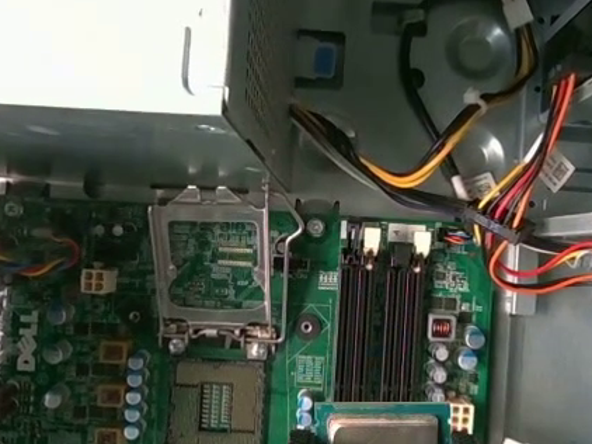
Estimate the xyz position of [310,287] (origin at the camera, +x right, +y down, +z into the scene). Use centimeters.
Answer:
(0.7, 2.9, 24.2)

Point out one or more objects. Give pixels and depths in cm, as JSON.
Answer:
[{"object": "grey power-supply box", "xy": [51, 10], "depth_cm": 10.6}, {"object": "open cpu socket", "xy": [220, 409], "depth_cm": 24.1}]

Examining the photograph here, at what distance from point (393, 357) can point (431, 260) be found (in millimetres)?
45

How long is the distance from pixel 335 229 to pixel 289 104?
0.057m

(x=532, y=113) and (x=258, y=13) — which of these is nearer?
(x=258, y=13)

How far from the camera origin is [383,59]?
0.833ft

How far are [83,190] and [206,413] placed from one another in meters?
0.114

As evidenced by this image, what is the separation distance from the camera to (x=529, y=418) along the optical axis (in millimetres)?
248

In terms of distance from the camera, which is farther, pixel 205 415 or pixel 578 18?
pixel 205 415

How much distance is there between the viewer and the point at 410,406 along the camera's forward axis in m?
0.156

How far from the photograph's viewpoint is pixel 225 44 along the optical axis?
10.4 centimetres

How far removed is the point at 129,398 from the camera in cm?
23.7

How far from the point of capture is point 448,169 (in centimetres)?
24.5

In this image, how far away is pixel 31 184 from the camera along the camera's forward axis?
0.852ft

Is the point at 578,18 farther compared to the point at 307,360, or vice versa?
the point at 307,360

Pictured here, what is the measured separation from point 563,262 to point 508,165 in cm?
5.1

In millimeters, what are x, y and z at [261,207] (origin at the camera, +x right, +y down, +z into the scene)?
(-13, -6, 218)

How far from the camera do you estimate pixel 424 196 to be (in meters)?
0.233
